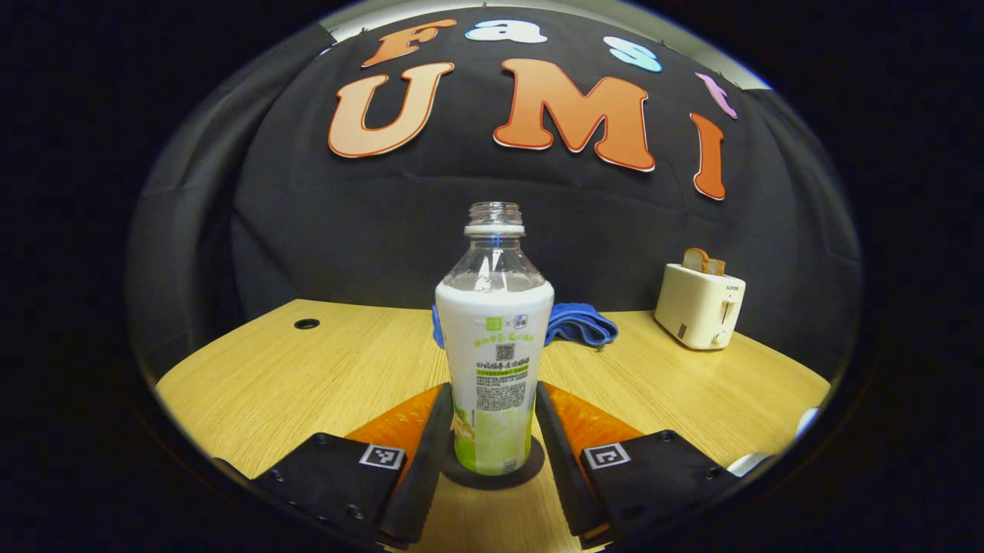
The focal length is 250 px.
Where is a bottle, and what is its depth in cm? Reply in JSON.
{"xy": [493, 293], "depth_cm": 9.3}
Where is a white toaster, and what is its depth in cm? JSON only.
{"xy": [698, 304], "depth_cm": 33.1}
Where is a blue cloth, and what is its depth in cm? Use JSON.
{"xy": [579, 323], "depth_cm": 37.1}
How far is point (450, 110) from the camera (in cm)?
36.7
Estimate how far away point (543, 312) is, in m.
0.101
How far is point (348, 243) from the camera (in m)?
0.447
